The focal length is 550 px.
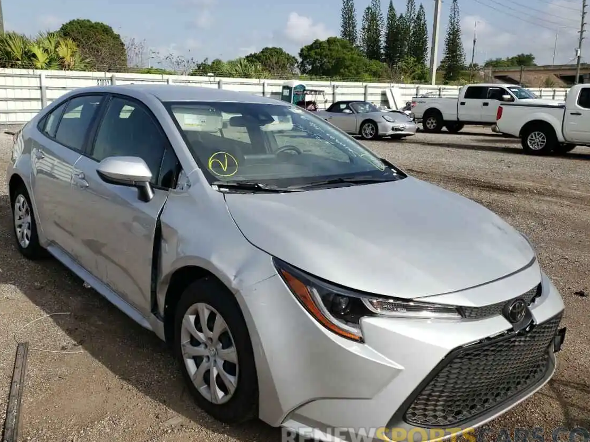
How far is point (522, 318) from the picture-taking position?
2.37 metres

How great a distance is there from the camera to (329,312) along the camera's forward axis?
7.07 ft

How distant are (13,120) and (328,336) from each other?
1979cm

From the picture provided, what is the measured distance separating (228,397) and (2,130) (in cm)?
1760

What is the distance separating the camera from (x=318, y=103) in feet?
92.8

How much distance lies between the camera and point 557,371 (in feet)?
10.6

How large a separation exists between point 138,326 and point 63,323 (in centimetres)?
49

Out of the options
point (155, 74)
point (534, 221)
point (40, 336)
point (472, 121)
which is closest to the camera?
point (40, 336)

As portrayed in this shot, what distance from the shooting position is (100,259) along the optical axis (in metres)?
3.48

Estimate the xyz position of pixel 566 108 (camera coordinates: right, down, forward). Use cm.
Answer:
(669, -277, 1351)

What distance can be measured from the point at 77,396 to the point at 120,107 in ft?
6.12

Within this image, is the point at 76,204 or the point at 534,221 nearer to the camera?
the point at 76,204

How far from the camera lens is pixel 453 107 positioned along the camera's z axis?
20.1m

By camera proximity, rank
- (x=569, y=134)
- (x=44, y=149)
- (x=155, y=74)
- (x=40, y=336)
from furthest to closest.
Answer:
(x=155, y=74) → (x=569, y=134) → (x=44, y=149) → (x=40, y=336)

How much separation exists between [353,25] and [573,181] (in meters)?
70.1

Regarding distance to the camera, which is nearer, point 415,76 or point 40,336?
point 40,336

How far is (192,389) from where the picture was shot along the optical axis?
9.06 ft

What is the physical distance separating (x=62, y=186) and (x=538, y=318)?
3.18 meters

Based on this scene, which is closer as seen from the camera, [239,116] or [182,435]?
[182,435]

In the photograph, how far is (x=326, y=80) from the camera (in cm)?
3066

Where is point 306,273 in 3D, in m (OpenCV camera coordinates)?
(0.05, 0.21, 2.22)

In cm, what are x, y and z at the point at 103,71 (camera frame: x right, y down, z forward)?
(-759, -591, 2159)

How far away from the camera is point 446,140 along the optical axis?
1759cm
